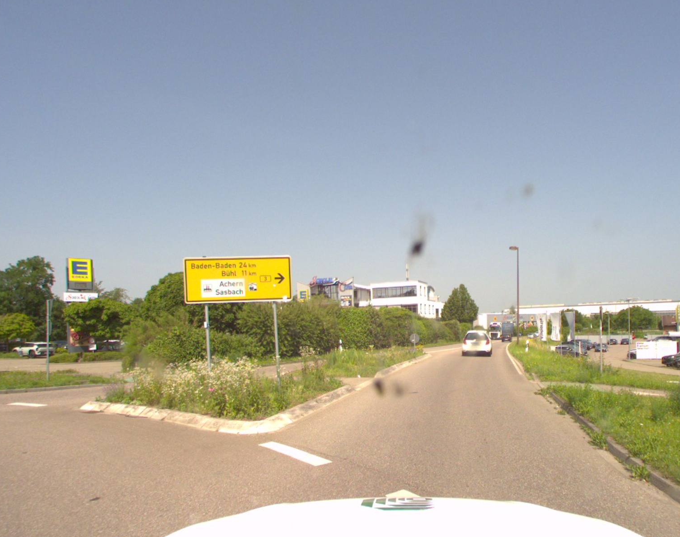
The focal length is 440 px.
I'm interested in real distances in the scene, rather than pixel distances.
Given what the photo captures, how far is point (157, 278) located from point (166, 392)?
18.6m

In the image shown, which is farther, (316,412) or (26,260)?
(26,260)

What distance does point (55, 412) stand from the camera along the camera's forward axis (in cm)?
1028

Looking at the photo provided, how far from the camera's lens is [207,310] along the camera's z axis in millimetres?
24947

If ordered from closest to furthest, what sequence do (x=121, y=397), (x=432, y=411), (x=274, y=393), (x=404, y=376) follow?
(x=432, y=411) → (x=274, y=393) → (x=121, y=397) → (x=404, y=376)

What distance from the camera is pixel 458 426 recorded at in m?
6.53

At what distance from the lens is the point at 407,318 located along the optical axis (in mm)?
42204

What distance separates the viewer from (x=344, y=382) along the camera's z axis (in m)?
12.1

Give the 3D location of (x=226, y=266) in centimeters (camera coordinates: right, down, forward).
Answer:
(-274, 0, 1134)

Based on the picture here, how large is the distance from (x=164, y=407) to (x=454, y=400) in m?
6.00

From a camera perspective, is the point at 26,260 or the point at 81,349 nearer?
the point at 81,349

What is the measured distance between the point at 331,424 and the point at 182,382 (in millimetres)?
4398

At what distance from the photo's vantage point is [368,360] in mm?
16807

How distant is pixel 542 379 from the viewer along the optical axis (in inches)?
493

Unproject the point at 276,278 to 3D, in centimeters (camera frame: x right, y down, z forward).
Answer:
(-153, 28, 1134)

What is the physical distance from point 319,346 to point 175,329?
9509 mm

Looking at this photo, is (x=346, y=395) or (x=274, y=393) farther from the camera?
(x=346, y=395)

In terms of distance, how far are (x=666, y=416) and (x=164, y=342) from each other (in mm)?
20840

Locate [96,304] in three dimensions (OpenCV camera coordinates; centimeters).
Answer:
(-1902, 302, 3705)

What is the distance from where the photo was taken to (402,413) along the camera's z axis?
7.92 m

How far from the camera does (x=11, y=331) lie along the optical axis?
4733 cm

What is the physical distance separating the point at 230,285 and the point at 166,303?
1522 cm

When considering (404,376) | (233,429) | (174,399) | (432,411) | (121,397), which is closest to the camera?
(233,429)
